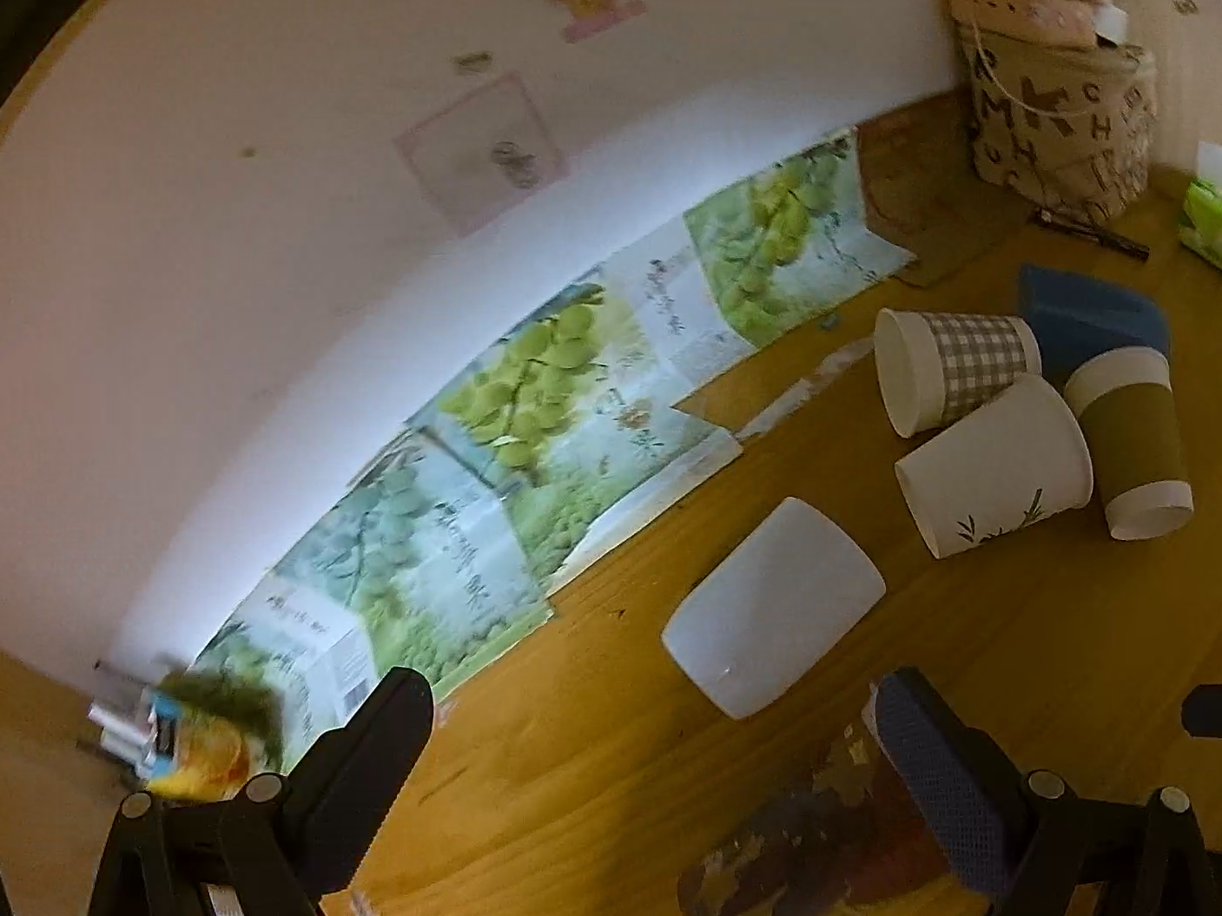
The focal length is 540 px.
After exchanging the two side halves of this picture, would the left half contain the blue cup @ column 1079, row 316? yes
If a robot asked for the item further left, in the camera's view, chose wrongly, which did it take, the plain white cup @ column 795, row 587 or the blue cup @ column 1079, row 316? the blue cup
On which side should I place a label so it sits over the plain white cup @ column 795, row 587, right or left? right
